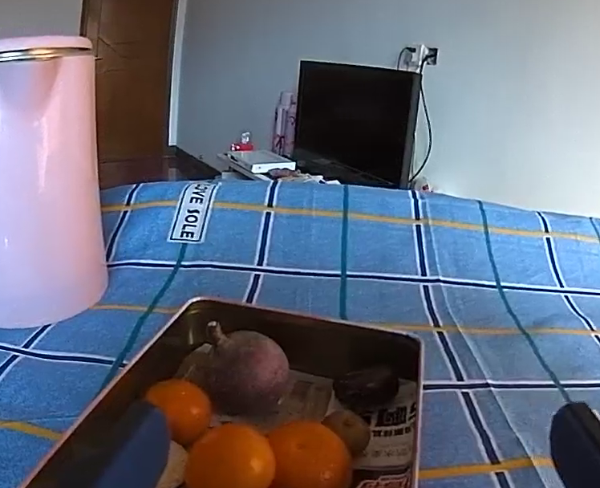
From this vantage point, how far off is the surface at (x=277, y=319), in centimetres? Number only. 30.5
Which one is closer up, the surface at (x=540, y=417) or the surface at (x=13, y=462)? surface at (x=13, y=462)
please estimate depth for the surface at (x=447, y=386)
Measure in centimetres. Number only. 31.1
The surface at (x=557, y=183) to the surface at (x=277, y=319), how far, in centimetres? Number only. 137.9
Range to the surface at (x=488, y=246), in centimetres? Number only. 49.2
